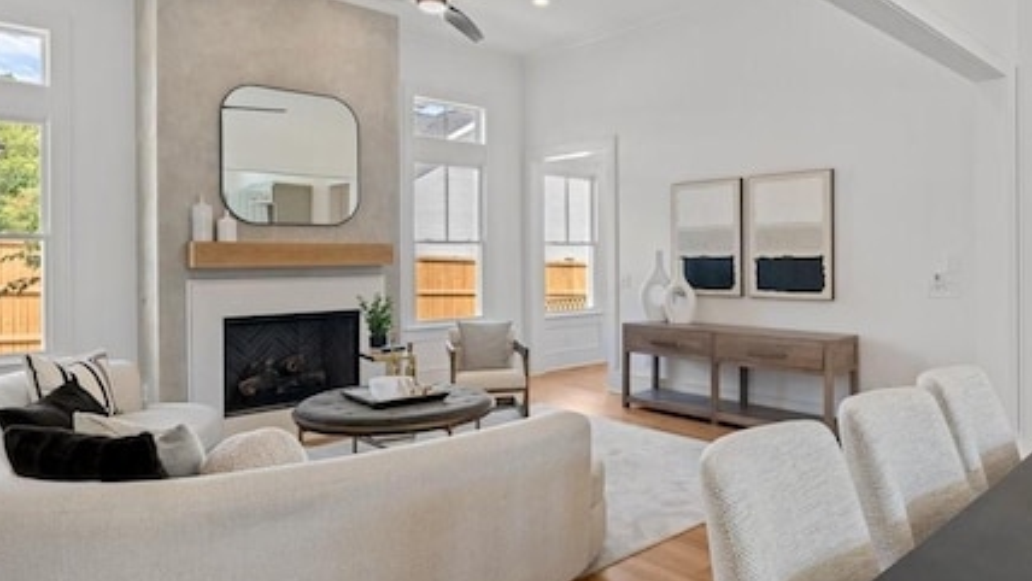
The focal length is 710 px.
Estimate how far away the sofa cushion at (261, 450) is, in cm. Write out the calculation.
Opposite edges: (201, 468), (307, 453)
Real size ≈ 34.0 cm
Size in pixels = √((307 − 201)² + (468 − 453)²) = 107 px
Depth = focal length × real size ÷ size in pixels = 710 × 34.0 ÷ 107 = 225.6 cm
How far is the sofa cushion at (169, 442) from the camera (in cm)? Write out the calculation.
Opposite edges: (76, 431), (204, 446)
Real size ≈ 39.8 cm
Size in pixels = √((204 − 76)² + (446 − 431)²) = 129 px
Depth = focal length × real size ÷ size in pixels = 710 × 39.8 ÷ 129 = 219.1 cm
